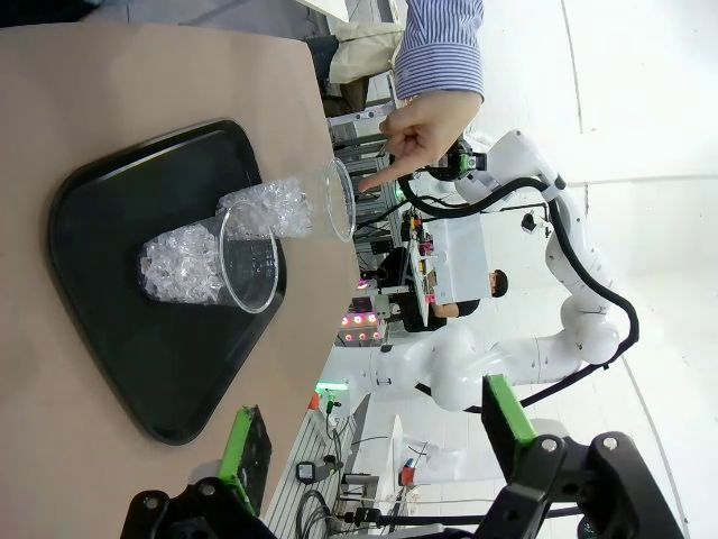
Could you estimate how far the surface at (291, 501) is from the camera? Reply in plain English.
Estimated at 0.789 meters.
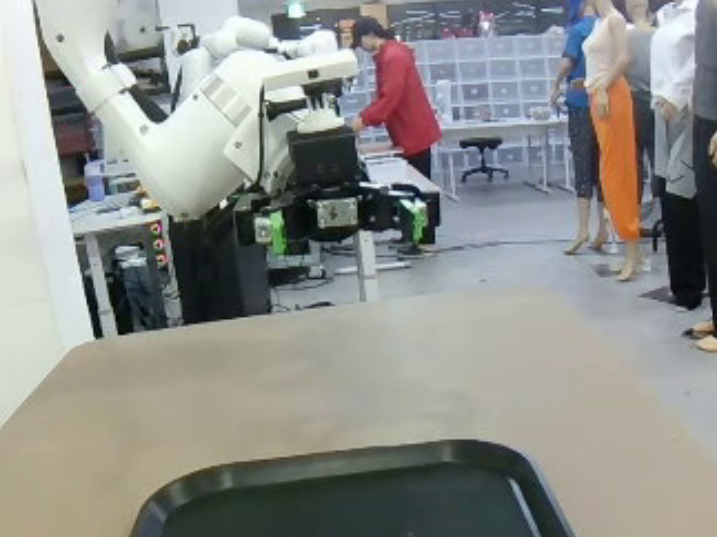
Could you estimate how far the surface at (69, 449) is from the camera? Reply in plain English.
Estimated at 0.636 meters.
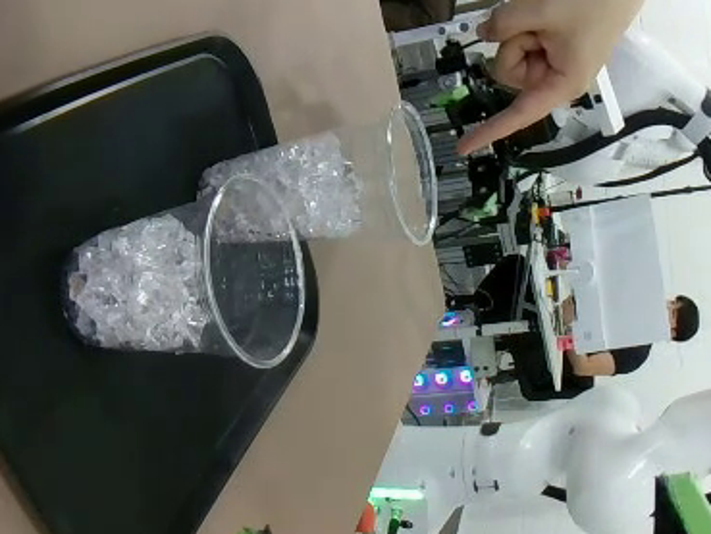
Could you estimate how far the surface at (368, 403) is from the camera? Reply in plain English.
Estimated at 0.722 meters.
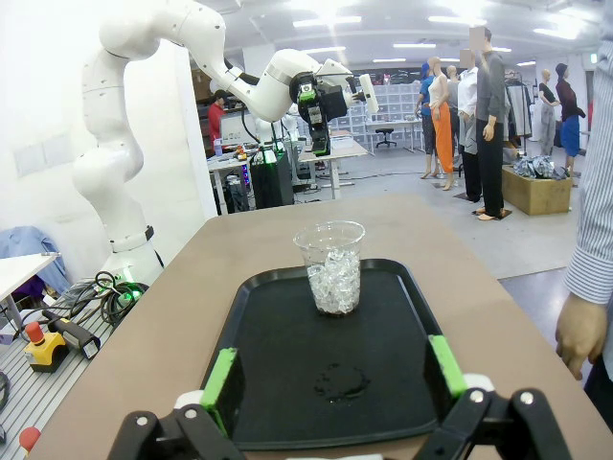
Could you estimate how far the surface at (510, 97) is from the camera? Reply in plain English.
Estimated at 3.474 meters.
